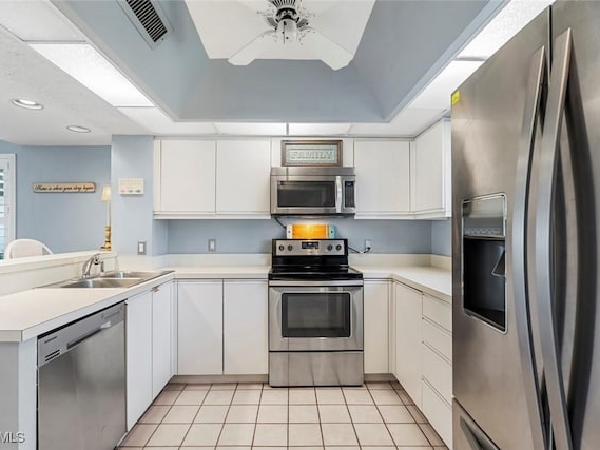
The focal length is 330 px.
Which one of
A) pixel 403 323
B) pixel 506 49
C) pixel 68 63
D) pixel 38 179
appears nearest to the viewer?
pixel 506 49

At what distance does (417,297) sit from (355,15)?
5.56 feet

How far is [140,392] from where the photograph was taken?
2.05 meters

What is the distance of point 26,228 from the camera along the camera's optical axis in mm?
3835

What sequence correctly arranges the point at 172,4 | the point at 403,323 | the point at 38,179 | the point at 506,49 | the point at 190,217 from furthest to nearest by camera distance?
the point at 38,179, the point at 190,217, the point at 403,323, the point at 172,4, the point at 506,49

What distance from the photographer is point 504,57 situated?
36.1 inches

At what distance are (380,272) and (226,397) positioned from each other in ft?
5.01

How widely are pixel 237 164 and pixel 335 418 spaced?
2.12m

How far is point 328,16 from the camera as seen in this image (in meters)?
1.62

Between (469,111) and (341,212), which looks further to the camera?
(341,212)

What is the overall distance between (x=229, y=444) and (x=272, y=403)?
1.68ft

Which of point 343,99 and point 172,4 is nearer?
point 172,4

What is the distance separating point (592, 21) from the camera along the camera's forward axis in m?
0.64

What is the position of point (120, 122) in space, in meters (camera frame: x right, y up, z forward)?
(-1.41, 0.80, 2.58)

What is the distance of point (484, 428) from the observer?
102cm

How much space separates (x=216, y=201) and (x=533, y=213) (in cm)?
257

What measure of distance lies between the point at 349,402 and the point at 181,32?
9.20 feet

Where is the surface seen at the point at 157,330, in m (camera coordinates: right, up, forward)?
(-1.01, -0.75, 2.34)

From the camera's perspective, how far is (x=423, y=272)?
2.78 meters

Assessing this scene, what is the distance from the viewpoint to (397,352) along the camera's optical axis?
8.55 ft

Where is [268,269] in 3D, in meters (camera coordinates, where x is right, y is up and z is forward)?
(-0.28, -0.39, 2.96)

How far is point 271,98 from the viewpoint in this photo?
105 inches

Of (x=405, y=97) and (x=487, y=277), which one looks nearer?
(x=487, y=277)
